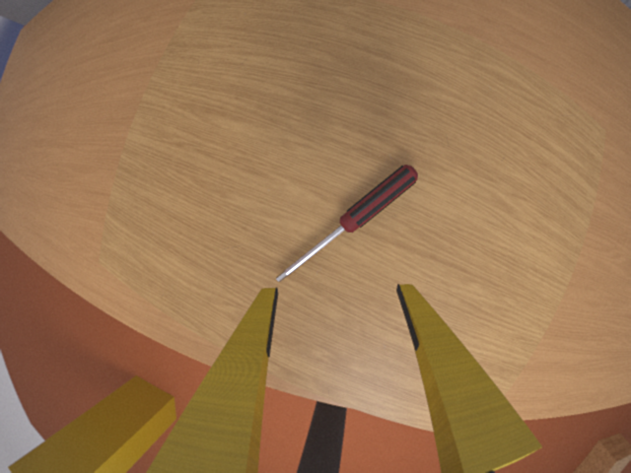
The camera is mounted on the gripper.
Q1. What distance is there between the spot at pixel x=257, y=38 and the screwdriver at pixel x=364, y=210?
A1. I'd say 19.6 cm.

Q2. What's the z-distance of the spot at pixel x=518, y=260 from the camera?
A2. That's 19.3 cm.

Q3. Tell me the distance between the spot at pixel x=435, y=44 and the spot at pixel x=386, y=338.
A3. 26.7 cm or so.

Q4. Does the screwdriver at pixel x=364, y=210 fall at a range of less than 30 cm from the camera? Yes or no?
A4. yes

Q5. the depth at the spot at pixel x=435, y=44?
A5. 18.6 cm or so.

Q6. Report the depth value at the spot at pixel x=386, y=338.
A6. About 21.8 cm from the camera.

Q7. Say how far the spot at pixel x=518, y=260 is from the spot at pixel x=333, y=304.
A7. I'd say 17.0 cm.

Q8. Roughly how far is the spot at pixel x=578, y=106 from the spot at pixel x=330, y=22 in the actual scene?
A8. My estimate is 26.8 cm.

